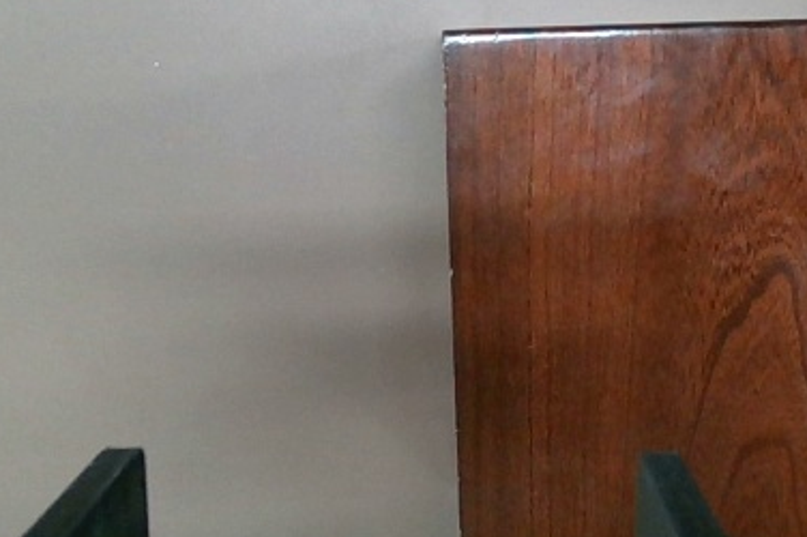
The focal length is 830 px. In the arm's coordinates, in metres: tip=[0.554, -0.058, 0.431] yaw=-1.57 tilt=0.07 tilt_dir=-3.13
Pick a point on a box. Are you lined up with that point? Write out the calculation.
Box: pixel (720, 321)
Spot straight below the gripper: (431, 150)
Offset right in the picture ≈ 0.140 m
Offset up in the picture ≈ -0.055 m
Picture right, in the arm's axes = (cos(yaw), sin(yaw)) = (cos(-1.57), sin(-1.57)) = (0.001, -1.000)
Picture up, in the arm's axes = (-sin(yaw), cos(yaw)) = (1.000, 0.001)
Move = offset right × picture right + offset up × picture up = 0.140 × (0.001, -1.000) + (-0.055) × (1.000, 0.001) = (-0.055, -0.140) m
Goal = tip + move = (0.554, -0.058) + (-0.055, -0.140) = (0.499, -0.198) m
Distance to move = √((-0.055)² + (-0.140)²) = 0.150 m
Lined up (within 0.02 m)? 0.150 ≥ 0.02, so no
